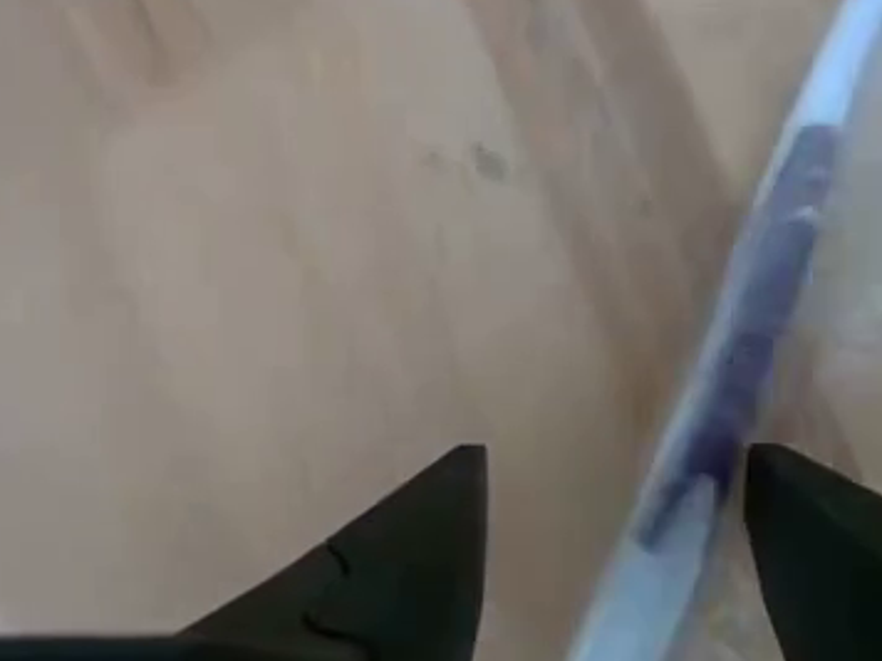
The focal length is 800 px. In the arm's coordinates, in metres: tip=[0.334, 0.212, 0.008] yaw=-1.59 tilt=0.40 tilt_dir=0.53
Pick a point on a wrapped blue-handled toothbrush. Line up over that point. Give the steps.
Wrapped blue-handled toothbrush: at (749, 360)
Going straight down, the gripper lands at: (624, 461)
Gap right in the picture: about 0.018 m
Gap up in the picture: about 0.015 m
Picture right, in the arm's axes = (cos(yaw), sin(yaw)) = (cos(-1.59), sin(-1.59)) = (-0.019, -1.000)
Picture up, in the arm's axes = (-sin(yaw), cos(yaw)) = (1.000, -0.019)
Move = gap right * picture right + gap up * picture up = 0.018 * (-0.019, -1.000) + 0.015 * (1.000, -0.019) = (0.015, -0.018) m
Goal = tip + move = (0.334, 0.212) + (0.015, -0.018) = (0.349, 0.194) m
Length of the move = sqrt(0.015^2 + (-0.018)^2) = 0.023 m
Lined up already (within 0.02 m)? 0.023 >= 0.02, so no
